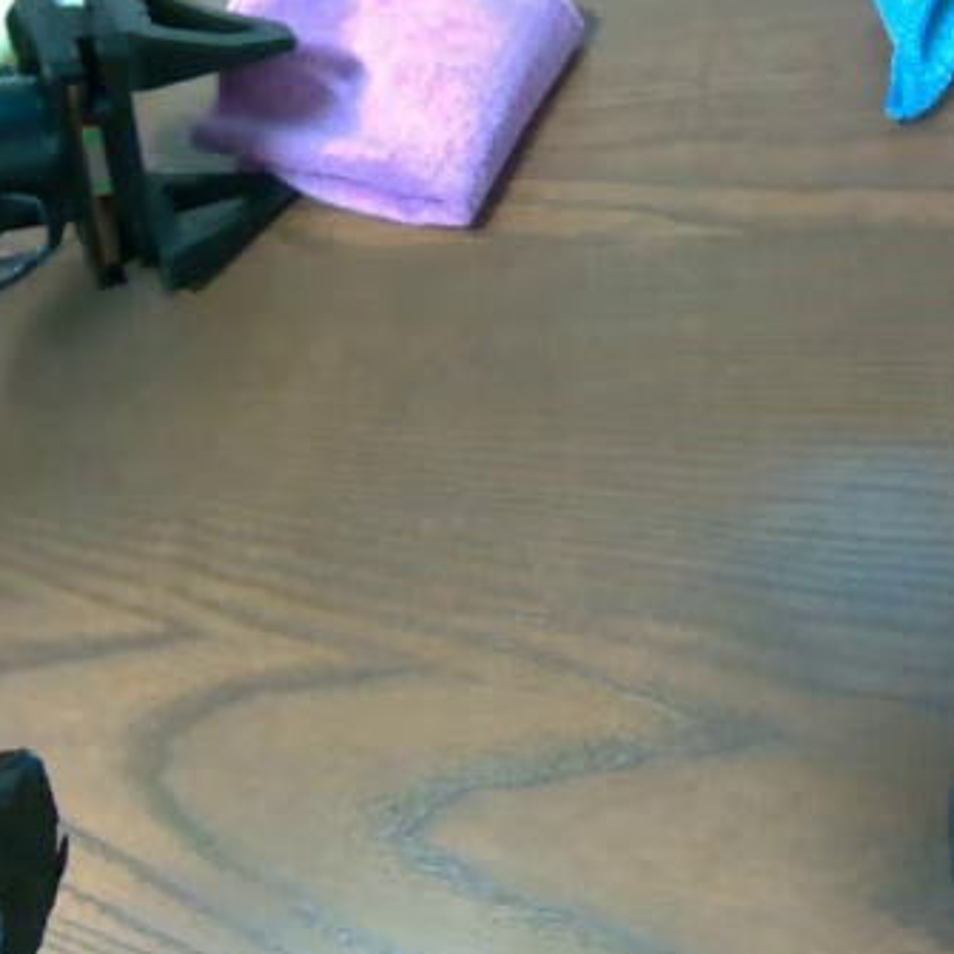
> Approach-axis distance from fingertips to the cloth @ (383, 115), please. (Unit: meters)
0.342 meters
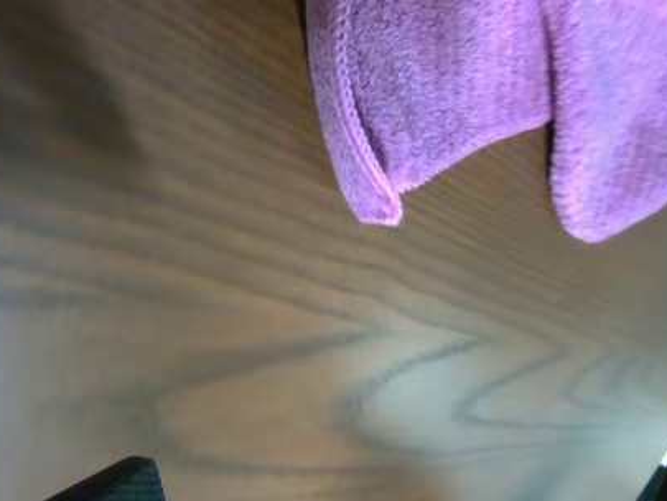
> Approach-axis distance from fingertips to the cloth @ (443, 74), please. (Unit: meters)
0.124 meters
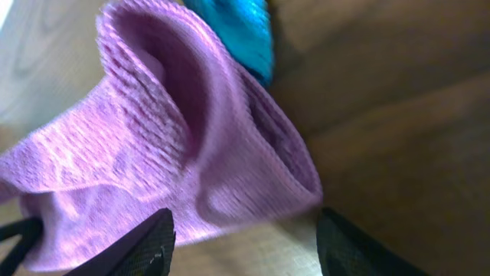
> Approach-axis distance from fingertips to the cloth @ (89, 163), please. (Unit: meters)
0.069 meters
